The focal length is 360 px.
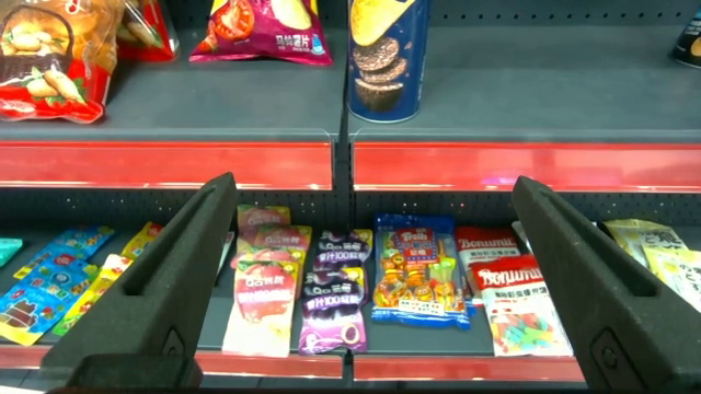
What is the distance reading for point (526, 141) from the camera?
0.971 feet

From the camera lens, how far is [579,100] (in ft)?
1.156

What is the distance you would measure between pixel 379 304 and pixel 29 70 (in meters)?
0.530

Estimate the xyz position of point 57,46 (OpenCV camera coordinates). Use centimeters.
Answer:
(-27.7, -14.7, 33.2)

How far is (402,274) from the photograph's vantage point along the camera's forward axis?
0.645m

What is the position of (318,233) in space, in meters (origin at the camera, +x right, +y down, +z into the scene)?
(-0.071, 0.063, 0.744)

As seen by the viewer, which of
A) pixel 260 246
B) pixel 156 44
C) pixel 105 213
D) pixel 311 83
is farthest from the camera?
pixel 105 213

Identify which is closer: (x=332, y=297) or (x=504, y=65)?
(x=504, y=65)

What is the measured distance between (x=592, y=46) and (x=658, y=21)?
14.0 centimetres

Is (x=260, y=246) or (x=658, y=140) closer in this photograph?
(x=658, y=140)

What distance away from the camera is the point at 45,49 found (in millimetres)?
328

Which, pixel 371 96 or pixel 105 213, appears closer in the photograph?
pixel 371 96

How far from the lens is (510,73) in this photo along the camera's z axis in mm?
400

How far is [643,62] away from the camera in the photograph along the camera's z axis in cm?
41.8

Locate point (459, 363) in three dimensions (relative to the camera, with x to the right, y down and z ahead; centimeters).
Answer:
(17.3, 26.1, 58.2)

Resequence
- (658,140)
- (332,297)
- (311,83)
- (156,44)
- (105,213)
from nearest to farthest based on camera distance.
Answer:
(658,140)
(311,83)
(156,44)
(332,297)
(105,213)

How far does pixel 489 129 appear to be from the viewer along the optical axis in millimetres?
306

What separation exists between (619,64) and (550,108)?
0.164m

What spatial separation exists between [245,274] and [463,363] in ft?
1.303

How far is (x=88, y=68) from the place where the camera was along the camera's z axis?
1.129ft

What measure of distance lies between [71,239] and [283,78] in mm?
665

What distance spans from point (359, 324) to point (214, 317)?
25.3 centimetres

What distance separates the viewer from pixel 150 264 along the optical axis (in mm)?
84
